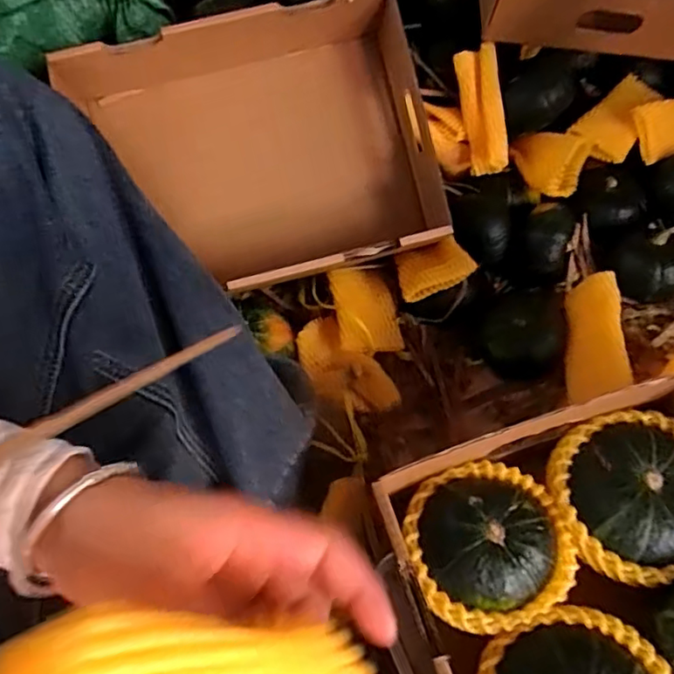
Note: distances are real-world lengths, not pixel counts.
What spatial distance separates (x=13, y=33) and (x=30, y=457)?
1.746 feet

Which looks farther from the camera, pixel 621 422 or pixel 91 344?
pixel 621 422

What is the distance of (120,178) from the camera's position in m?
0.40

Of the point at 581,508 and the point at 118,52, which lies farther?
the point at 118,52

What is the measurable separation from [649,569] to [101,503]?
13.89 inches

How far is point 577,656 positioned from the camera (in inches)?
14.39

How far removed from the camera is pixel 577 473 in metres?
0.42

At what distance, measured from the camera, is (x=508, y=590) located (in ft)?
1.26

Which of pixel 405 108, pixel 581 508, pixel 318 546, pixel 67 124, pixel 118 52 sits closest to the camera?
pixel 318 546

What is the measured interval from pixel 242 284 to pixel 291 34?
27.4 centimetres

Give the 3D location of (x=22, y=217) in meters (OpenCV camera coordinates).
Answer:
(-0.177, -0.067, 0.330)

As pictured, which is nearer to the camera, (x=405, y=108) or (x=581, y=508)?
(x=581, y=508)

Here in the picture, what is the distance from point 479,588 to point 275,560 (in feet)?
0.67

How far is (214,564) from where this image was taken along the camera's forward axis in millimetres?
229

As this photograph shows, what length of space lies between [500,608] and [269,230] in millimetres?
443

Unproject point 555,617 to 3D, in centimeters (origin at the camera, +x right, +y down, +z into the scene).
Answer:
(14.4, 18.5, 38.6)

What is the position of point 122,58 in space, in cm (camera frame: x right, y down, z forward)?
(-21.3, -27.7, 58.2)

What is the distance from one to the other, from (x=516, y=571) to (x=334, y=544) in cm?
20.2

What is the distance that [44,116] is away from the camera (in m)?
0.35

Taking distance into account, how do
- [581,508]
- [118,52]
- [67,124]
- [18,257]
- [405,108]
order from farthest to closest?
[405,108] > [118,52] > [581,508] > [67,124] > [18,257]

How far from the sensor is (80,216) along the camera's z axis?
14.14 inches

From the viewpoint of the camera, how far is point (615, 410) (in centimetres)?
44.3

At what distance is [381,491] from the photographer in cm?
40.2
